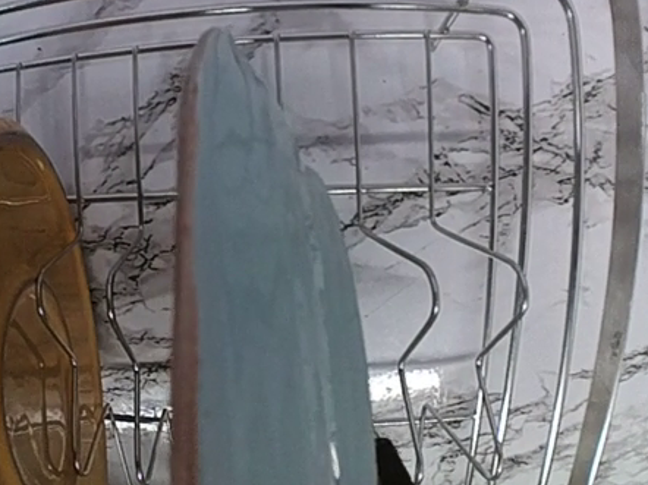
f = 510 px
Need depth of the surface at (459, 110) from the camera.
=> Around 21.9 centimetres
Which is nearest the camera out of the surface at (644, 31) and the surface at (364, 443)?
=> The surface at (364, 443)
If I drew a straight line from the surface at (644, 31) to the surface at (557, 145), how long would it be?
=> Around 8.3 centimetres
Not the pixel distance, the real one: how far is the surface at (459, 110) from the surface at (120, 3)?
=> Around 16.7 centimetres
